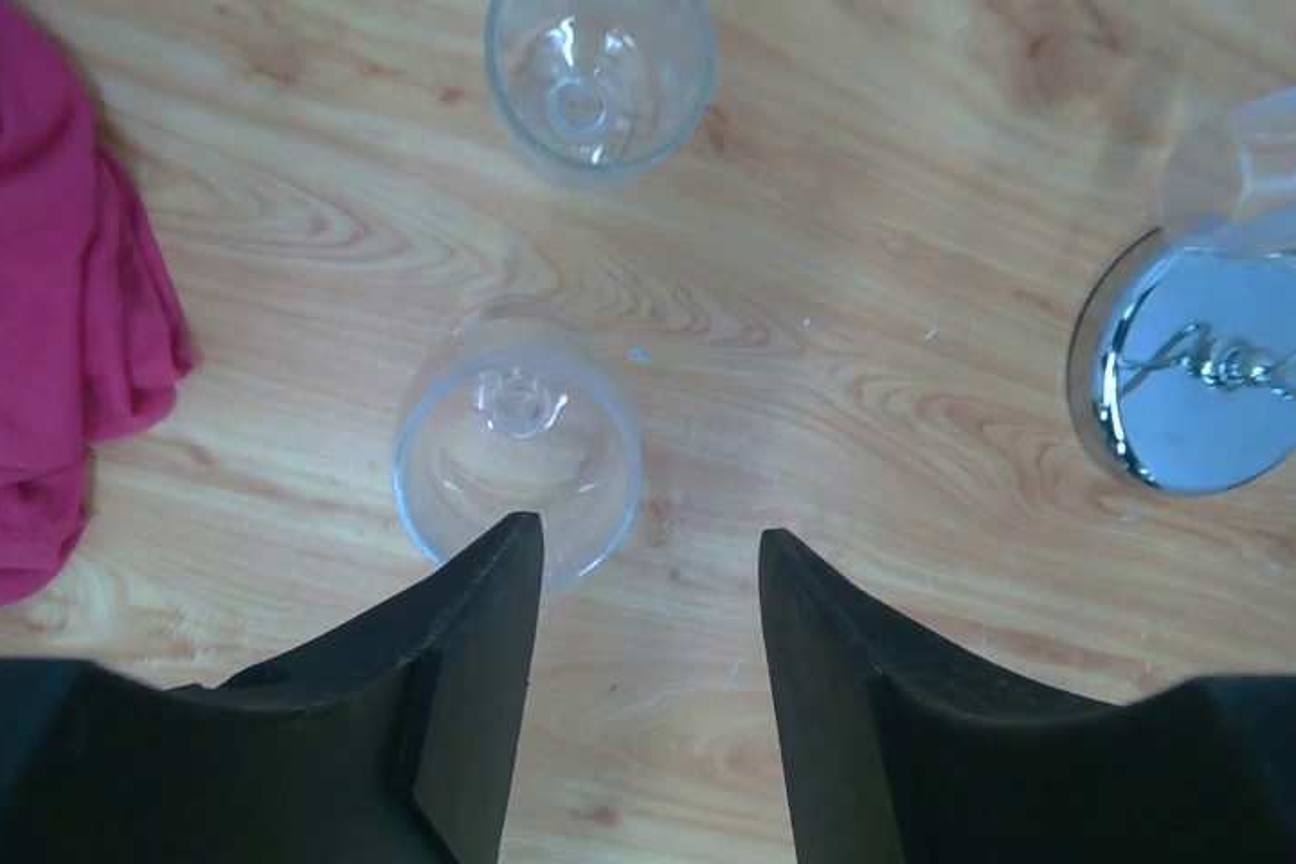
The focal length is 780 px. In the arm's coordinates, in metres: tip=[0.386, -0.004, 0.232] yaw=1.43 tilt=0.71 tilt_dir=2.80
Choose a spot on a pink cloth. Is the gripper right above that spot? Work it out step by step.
Pink cloth: at (29, 328)
Where the gripper would land: (573, 397)
Offset right in the image ≈ -0.203 m
Offset up in the image ≈ 0.032 m
Image right, in the arm's axes = (cos(yaw), sin(yaw)) = (cos(1.43), sin(1.43)) = (0.140, 0.990)
Image up, in the arm's axes = (-sin(yaw), cos(yaw)) = (-0.990, 0.140)
Move = offset right · image right + offset up · image up = -0.203 · (0.140, 0.990) + 0.032 · (-0.990, 0.140) = (-0.060, -0.196) m
Target = tip + move = (0.386, -0.004) + (-0.060, -0.196) = (0.326, -0.200) m
Distance to move = √((-0.060)² + (-0.196)²) = 0.205 m
Lined up (within 0.02 m)? 0.205 ≥ 0.02, so no
